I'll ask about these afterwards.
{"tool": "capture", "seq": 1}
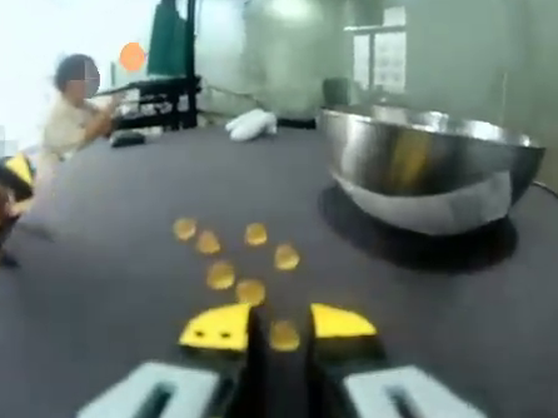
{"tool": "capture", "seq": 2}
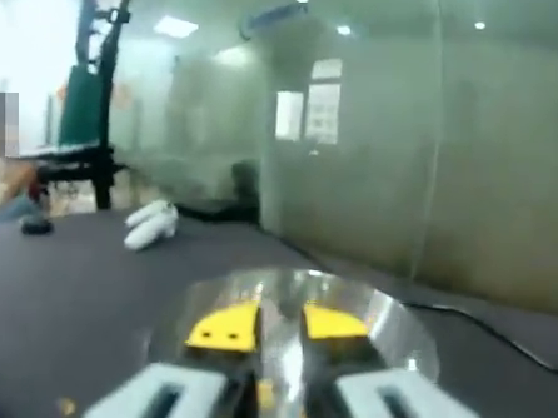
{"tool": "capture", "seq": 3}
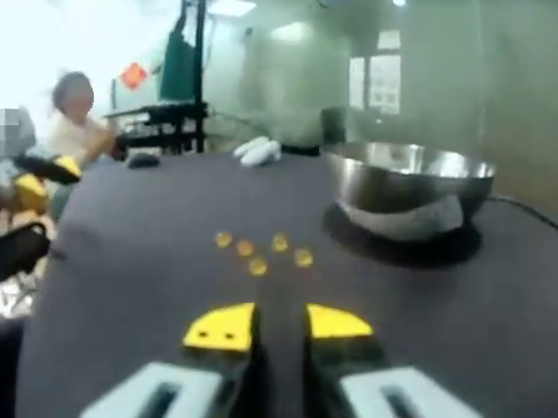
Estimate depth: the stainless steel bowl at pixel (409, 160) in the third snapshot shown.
Around 12.9in.
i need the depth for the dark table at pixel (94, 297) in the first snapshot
Around 5.0in.
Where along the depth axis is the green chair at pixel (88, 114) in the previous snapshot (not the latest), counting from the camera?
Around 25.5in.
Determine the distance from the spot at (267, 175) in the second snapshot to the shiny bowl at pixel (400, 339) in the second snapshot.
Around 21.0in.
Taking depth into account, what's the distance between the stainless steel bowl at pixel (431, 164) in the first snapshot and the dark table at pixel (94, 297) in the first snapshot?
Around 8.2in.
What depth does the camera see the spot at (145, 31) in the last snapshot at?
Around 108.1in.
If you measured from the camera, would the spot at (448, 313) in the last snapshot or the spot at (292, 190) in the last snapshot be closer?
The spot at (448, 313) in the last snapshot.
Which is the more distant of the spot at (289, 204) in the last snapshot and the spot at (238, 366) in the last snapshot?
The spot at (289, 204) in the last snapshot.
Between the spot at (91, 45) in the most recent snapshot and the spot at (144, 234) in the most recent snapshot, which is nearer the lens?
The spot at (144, 234) in the most recent snapshot.
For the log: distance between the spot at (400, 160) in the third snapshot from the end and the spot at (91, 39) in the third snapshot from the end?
Around 168.4in.
